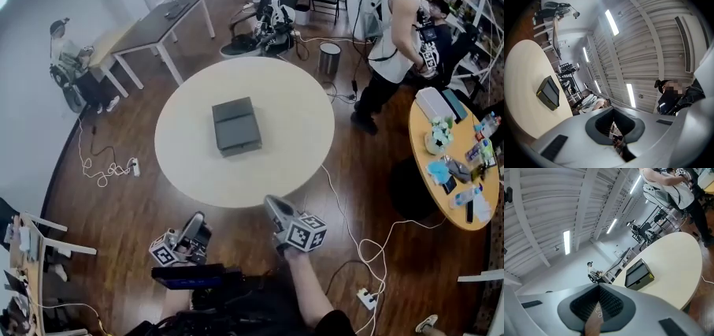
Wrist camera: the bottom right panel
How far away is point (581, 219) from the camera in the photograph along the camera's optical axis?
6.363 feet

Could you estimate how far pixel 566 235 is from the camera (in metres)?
1.501

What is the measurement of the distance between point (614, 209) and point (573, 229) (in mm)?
2919

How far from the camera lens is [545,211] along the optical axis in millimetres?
937

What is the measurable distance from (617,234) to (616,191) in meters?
3.735

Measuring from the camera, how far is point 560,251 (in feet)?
8.409

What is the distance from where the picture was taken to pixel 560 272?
2.329 m

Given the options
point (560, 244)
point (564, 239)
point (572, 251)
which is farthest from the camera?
point (572, 251)

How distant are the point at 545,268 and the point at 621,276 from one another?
322.1 cm

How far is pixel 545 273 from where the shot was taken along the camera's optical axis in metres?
1.901

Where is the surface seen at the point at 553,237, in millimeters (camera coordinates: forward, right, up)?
(1742, -1931, 502)

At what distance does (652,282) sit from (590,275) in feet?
8.178

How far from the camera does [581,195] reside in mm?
1388

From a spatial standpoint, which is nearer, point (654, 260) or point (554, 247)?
point (654, 260)

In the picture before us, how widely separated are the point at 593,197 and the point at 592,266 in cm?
322.8

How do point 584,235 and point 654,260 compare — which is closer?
point 654,260

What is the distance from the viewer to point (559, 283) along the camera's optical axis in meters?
2.107

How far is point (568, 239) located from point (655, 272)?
2071mm

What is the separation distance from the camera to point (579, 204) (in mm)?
1608

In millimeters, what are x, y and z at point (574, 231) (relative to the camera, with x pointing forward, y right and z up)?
(2418, -1465, 874)

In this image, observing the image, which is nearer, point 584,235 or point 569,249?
point 569,249

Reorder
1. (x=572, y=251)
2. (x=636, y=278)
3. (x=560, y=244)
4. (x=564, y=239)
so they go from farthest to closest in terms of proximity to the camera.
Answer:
(x=572, y=251)
(x=560, y=244)
(x=564, y=239)
(x=636, y=278)

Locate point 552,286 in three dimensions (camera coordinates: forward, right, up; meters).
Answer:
(1.871, -2.263, -1.502)
